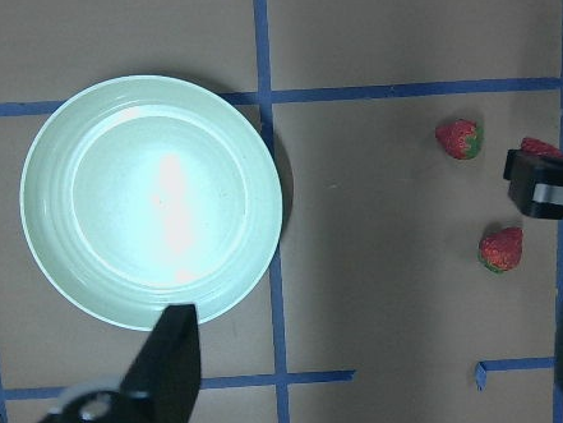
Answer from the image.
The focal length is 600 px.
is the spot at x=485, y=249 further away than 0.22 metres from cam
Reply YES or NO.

YES.

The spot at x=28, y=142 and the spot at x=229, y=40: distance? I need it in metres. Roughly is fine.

0.18 metres.

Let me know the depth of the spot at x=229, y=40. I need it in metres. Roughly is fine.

0.45 metres.

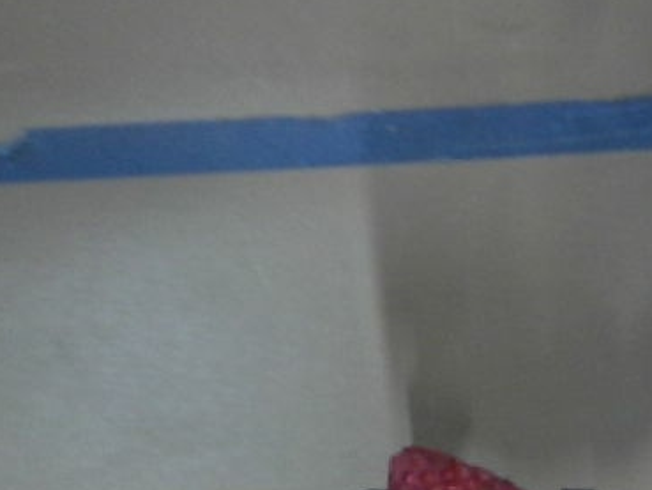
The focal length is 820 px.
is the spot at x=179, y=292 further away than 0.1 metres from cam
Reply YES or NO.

YES.

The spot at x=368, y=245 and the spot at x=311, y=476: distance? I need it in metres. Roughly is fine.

0.05 metres.

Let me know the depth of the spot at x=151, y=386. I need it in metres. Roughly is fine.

0.17 metres.

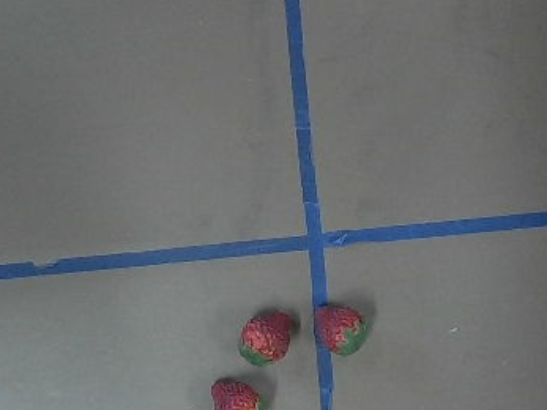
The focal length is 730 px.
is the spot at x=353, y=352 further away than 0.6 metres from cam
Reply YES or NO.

NO.

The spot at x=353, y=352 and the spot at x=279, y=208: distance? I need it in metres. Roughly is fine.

0.11 metres.

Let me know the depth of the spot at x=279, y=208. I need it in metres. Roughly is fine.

0.49 metres.

